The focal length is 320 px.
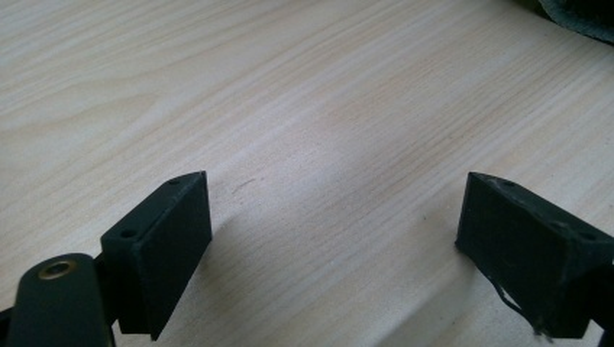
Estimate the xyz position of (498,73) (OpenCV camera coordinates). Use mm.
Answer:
(84, -44, 137)

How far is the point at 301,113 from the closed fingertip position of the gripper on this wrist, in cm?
3.7

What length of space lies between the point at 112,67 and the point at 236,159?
80 millimetres

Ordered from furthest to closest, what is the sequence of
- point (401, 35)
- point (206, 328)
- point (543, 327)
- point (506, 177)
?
point (401, 35), point (506, 177), point (206, 328), point (543, 327)

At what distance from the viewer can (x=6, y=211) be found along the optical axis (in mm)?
111

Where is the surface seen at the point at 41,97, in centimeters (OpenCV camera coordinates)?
(-11.5, -3.3, 13.5)

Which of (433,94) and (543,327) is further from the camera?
(433,94)

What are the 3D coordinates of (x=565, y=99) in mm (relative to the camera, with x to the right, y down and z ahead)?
(107, -31, 129)

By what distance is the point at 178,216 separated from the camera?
2.91 inches

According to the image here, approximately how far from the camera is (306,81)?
136mm

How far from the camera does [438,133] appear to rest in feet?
0.401

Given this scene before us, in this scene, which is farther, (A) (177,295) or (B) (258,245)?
(B) (258,245)

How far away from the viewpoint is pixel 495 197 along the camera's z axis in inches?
2.99

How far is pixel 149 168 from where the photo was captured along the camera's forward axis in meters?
0.117

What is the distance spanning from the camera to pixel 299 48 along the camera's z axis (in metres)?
0.146

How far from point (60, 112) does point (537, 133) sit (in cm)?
19.4

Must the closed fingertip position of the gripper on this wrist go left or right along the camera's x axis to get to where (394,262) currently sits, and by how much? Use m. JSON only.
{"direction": "right", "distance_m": 0.018}

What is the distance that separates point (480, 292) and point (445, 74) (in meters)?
0.090

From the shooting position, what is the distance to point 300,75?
0.138m

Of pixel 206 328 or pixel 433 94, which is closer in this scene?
pixel 206 328

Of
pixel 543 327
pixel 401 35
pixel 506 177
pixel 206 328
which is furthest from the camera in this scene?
pixel 401 35

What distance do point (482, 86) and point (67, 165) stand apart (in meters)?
0.171

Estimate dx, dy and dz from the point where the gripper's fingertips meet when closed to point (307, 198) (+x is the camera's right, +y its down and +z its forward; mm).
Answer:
(-9, 1, -3)

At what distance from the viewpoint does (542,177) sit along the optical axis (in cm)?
11.3

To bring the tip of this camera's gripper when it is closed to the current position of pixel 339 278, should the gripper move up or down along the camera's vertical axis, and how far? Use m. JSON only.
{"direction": "down", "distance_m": 0.025}

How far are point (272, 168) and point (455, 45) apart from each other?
104mm

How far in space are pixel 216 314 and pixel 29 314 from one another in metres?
0.052
